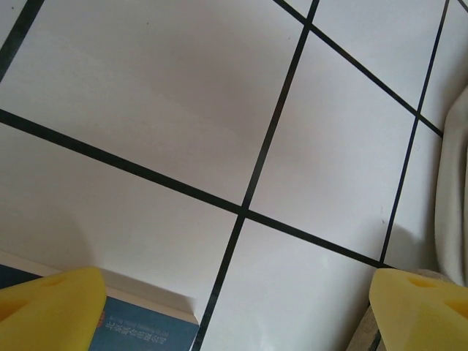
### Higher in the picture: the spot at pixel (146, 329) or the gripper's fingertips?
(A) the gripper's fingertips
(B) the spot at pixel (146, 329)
(A)

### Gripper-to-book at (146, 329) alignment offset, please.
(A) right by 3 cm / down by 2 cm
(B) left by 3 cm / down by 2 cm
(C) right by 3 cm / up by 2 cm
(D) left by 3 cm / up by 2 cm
(B)

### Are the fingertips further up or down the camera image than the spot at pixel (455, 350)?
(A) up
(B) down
(A)

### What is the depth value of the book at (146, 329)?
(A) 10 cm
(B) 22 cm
(A)

